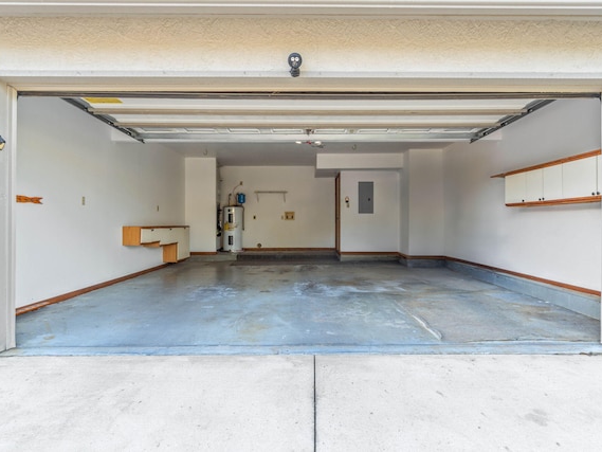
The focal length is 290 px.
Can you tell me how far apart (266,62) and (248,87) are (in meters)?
0.24

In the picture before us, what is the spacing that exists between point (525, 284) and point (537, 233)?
0.69 metres

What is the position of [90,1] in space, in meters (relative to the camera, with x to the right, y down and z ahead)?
(-1.23, -1.32, 1.77)

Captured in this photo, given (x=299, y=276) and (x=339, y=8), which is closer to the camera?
(x=339, y=8)

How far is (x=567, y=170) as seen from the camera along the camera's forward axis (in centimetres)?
300

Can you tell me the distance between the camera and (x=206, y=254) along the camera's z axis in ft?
24.7

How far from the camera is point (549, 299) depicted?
3.35 metres

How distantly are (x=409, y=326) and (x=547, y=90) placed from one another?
212cm

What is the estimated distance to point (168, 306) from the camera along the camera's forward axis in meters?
3.31

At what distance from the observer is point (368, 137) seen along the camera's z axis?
4357 millimetres

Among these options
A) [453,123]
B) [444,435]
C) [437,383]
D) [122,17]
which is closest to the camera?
[444,435]

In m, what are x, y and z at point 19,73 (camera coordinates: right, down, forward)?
(-1.88, -1.02, 2.03)

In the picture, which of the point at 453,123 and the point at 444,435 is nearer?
the point at 444,435

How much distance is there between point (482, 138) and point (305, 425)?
4.54 metres

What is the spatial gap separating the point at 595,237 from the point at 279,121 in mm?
3609

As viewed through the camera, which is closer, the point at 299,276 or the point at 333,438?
the point at 333,438

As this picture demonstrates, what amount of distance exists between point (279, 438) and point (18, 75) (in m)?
2.73

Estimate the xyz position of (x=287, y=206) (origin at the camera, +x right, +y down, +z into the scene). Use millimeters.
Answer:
(-403, -579, 8966)

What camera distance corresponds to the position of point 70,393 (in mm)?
1641

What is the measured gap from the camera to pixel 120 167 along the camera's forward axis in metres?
4.73

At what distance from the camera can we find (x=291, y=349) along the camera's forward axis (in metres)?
2.11

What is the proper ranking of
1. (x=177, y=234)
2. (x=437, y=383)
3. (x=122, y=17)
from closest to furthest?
(x=437, y=383), (x=122, y=17), (x=177, y=234)

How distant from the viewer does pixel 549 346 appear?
2.08 meters
